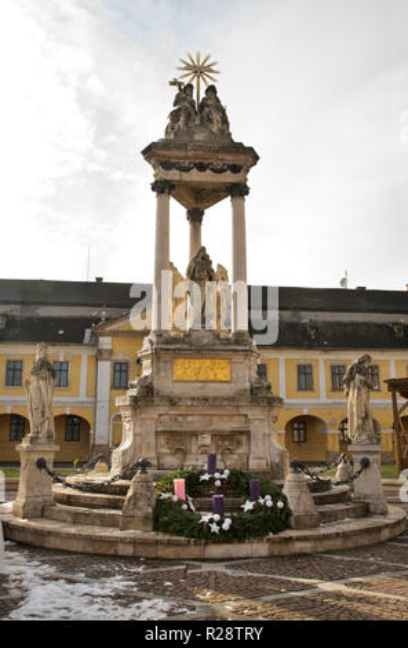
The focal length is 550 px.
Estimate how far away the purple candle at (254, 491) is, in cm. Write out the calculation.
Opposite edges: (254, 478), (254, 501)
Actual size ≈ 33.9 cm
Size in pixels = 501 − 478 = 23 px
Depth = focal length × actual size / size in pixels = 550 × 33.9 / 23 = 810.7 cm
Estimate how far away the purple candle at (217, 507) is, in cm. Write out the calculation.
Opposite edges: (220, 494), (220, 516)
Actual size ≈ 30.4 cm
Size in pixels = 516 − 494 = 22 px
Depth = focal length × actual size / size in pixels = 550 × 30.4 / 22 = 760.0 cm
